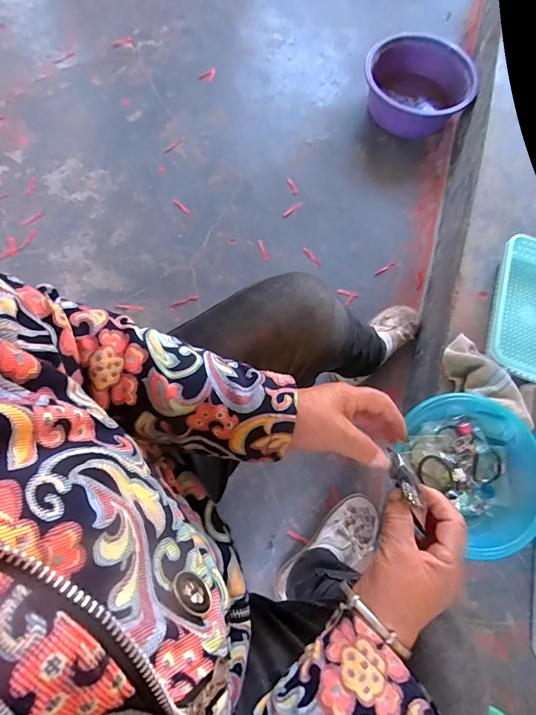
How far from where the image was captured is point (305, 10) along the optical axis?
3.981 feet

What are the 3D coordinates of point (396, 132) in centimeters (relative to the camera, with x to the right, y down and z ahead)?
(34.8, -61.0, 109.3)

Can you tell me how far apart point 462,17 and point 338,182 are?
806 millimetres

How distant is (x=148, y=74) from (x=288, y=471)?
1.121 metres

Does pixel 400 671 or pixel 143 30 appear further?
pixel 143 30

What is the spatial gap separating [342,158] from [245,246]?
0.365 meters

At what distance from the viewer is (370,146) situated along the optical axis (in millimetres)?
1080

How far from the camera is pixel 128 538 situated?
0.201m

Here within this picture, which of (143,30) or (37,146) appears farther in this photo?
(143,30)

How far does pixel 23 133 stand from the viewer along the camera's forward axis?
1052mm

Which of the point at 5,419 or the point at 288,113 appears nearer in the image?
the point at 5,419

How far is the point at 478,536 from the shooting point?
0.601 meters

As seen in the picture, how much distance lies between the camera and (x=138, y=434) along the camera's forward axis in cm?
32.9

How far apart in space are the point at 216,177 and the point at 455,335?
70.0 cm

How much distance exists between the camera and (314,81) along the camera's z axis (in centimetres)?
113.4

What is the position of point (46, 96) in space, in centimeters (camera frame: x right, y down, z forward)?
(-60.0, -70.8, 109.6)

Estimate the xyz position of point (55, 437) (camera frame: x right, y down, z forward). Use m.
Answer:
(-0.108, 0.041, 0.206)

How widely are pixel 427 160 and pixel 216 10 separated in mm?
756

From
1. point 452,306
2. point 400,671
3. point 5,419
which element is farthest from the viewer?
point 452,306

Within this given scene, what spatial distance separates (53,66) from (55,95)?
0.381 ft

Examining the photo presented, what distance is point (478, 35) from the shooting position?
3.895 ft

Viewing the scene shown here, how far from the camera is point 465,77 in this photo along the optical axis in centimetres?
111.3

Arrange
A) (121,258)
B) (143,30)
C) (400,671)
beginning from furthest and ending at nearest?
1. (143,30)
2. (121,258)
3. (400,671)
